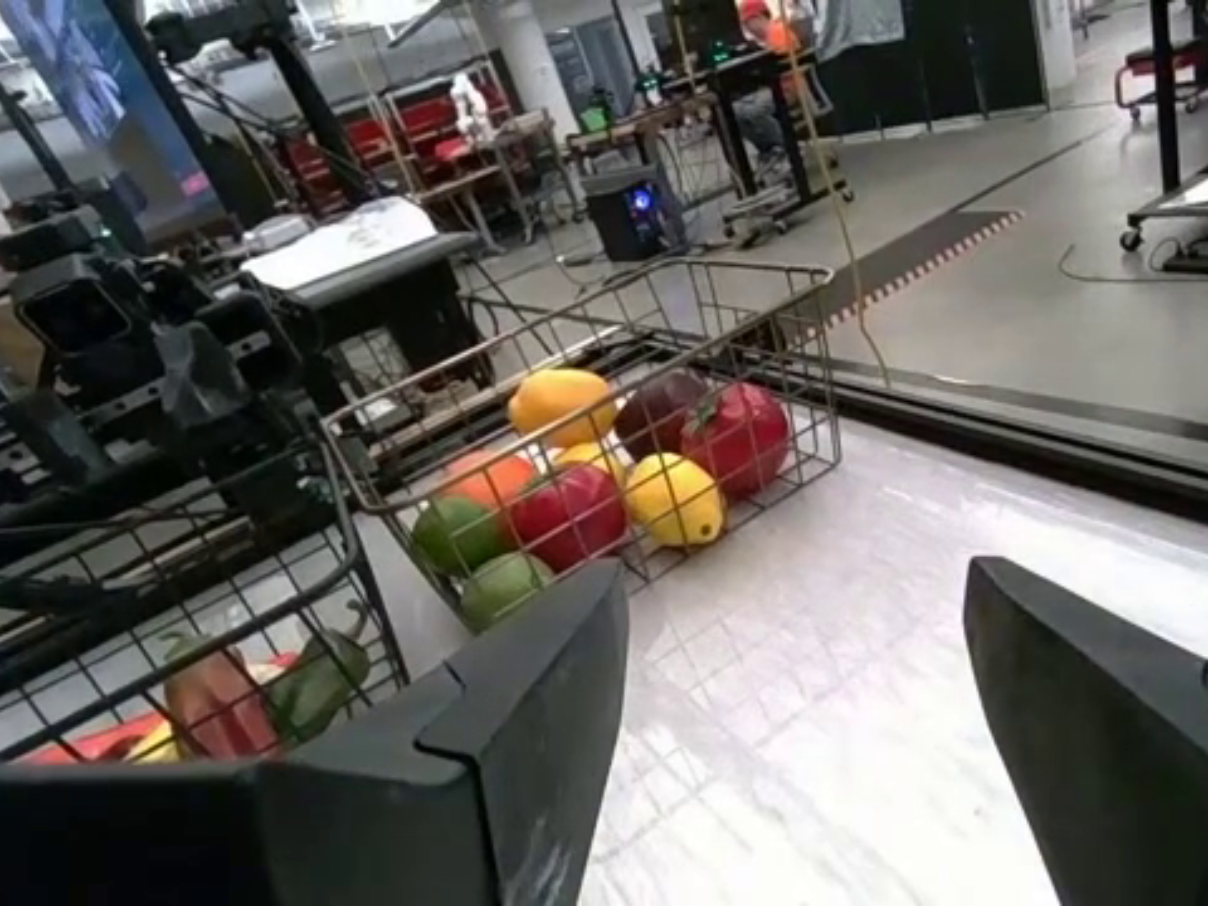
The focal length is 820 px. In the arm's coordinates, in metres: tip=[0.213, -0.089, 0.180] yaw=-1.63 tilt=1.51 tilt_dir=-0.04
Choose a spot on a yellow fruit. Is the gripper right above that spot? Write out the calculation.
Yellow fruit: at (670, 494)
Spot straight below the gripper: below the picture
Error right in the picture ≈ -0.085 m
Error up in the picture ≈ 0.337 m
Picture right, in the arm's axes = (cos(yaw), sin(yaw)) = (cos(-1.63), sin(-1.63)) = (-0.059, -0.998)
Picture up, in the arm's axes = (-sin(yaw), cos(yaw)) = (0.998, -0.059)
Move = error right × picture right + error up × picture up = -0.085 × (-0.059, -0.998) + 0.337 × (0.998, -0.059) = (0.341, 0.065) m
Target = tip + move = (0.213, -0.089) + (0.341, 0.065) = (0.554, -0.024) m
Length of the move = √(0.341² + 0.065²) = 0.347 m
Lined up (within 0.02 m)? 0.347 ≥ 0.02, so no
